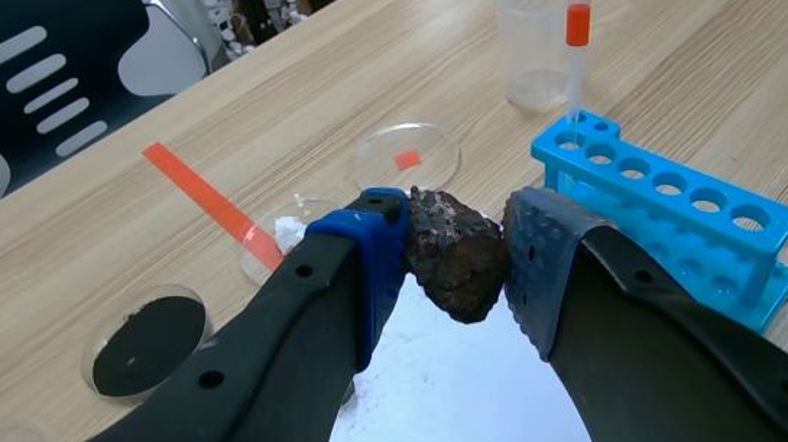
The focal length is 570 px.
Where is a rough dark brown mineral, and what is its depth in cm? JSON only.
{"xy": [456, 256], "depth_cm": 13.1}
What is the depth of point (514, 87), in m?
0.500
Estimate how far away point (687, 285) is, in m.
0.341
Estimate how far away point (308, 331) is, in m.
0.092
